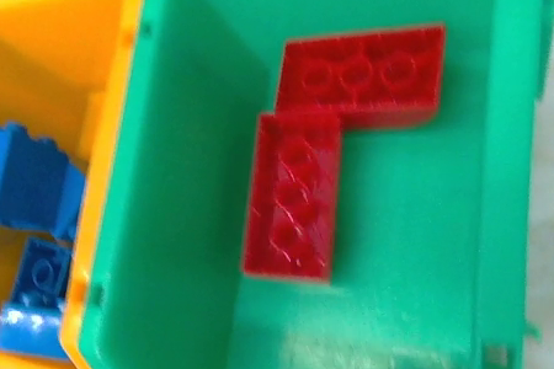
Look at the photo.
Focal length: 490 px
**Question:** From this view, does the red lego at <378, 79> appear narrower than 0.08 meters?
**Answer:** Yep

**Question:** Determine whether the red lego at <378, 79> must move left or right to become horizontally centred in the image.
**Answer:** Left

